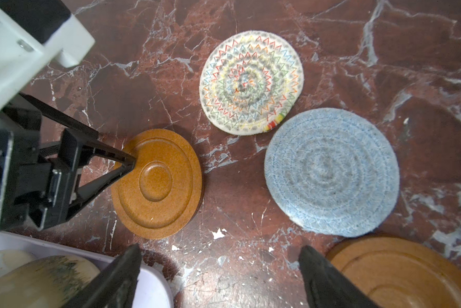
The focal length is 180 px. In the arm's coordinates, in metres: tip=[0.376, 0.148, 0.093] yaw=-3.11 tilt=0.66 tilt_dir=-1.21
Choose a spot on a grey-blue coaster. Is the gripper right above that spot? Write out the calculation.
Grey-blue coaster: at (332, 174)
Where the gripper would land: (239, 221)
Gap right in the picture ≈ 0.084 m
Gap up in the picture ≈ 0.043 m
Picture right, in the arm's axes = (cos(yaw), sin(yaw)) = (cos(-3.11), sin(-3.11)) = (-1.000, -0.032)
Picture up, in the arm's axes = (-sin(yaw), cos(yaw)) = (0.032, -1.000)
Move = gap right × picture right + gap up × picture up = 0.084 × (-1.000, -0.032) + 0.043 × (0.032, -1.000) = (-0.083, -0.046) m
New position = tip + move = (0.376, 0.148) + (-0.083, -0.046) = (0.293, 0.102) m
Distance to move = √((-0.083)² + (-0.046)²) = 0.095 m
Lined up (within 0.02 m)? 0.095 ≥ 0.02, so no
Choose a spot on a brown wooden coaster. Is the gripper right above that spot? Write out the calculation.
Brown wooden coaster: at (157, 195)
Where the gripper would land: (239, 221)
Gap right in the picture ≈ -0.089 m
Gap up in the picture ≈ 0.023 m
Picture right, in the arm's axes = (cos(yaw), sin(yaw)) = (cos(-3.11), sin(-3.11)) = (-1.000, -0.032)
Picture up, in the arm's axes = (-sin(yaw), cos(yaw)) = (0.032, -1.000)
Move = gap right × picture right + gap up × picture up = -0.089 × (-1.000, -0.032) + 0.023 × (0.032, -1.000) = (0.090, -0.020) m
New position = tip + move = (0.376, 0.148) + (0.090, -0.020) = (0.466, 0.128) m
Distance to move = √(0.090² + (-0.020)²) = 0.092 m
Lined up (within 0.02 m)? 0.092 ≥ 0.02, so no
